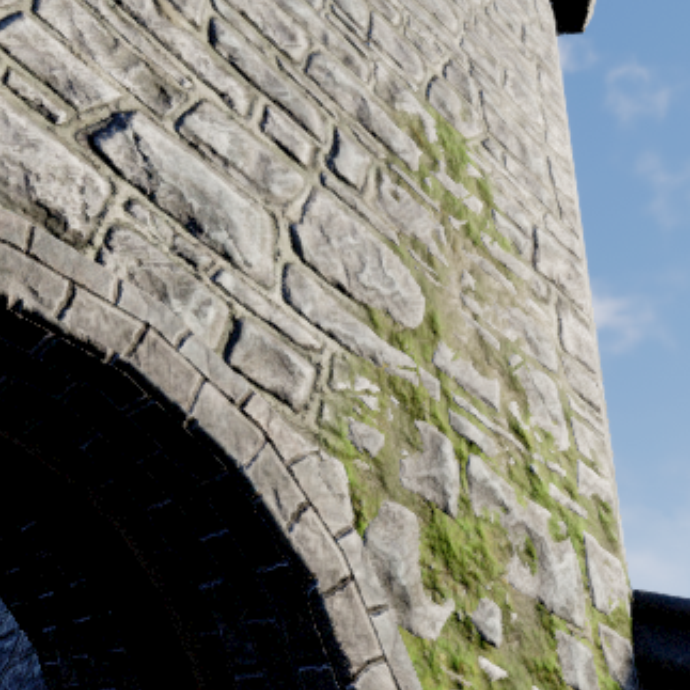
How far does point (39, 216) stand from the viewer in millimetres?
2102

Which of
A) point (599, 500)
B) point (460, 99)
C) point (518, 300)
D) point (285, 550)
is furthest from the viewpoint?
point (460, 99)

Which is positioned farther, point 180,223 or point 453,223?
point 453,223

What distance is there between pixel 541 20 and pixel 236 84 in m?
6.41

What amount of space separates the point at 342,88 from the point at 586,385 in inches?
95.2

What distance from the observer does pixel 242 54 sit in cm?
340

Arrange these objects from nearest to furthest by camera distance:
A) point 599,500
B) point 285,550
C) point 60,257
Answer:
point 60,257
point 285,550
point 599,500

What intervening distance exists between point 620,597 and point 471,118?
341 cm

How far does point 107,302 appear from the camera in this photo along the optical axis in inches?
79.0

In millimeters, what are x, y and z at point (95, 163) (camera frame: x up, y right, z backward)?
(663, -913, -2374)

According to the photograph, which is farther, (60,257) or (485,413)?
(485,413)

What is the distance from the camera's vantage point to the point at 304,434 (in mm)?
2574

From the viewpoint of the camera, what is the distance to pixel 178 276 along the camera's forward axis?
2.44 meters

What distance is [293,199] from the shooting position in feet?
10.4

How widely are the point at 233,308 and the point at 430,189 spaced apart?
6.88 ft

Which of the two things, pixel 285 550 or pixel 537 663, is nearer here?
pixel 285 550

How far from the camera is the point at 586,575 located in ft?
11.8

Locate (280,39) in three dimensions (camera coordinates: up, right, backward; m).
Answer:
(1.70, -0.37, -3.75)

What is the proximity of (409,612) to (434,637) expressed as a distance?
0.15 metres

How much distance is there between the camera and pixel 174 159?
8.84 ft

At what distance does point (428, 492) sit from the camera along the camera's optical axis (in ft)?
9.74

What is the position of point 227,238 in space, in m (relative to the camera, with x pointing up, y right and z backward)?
(0.44, -0.49, -2.73)

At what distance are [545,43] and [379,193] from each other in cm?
536
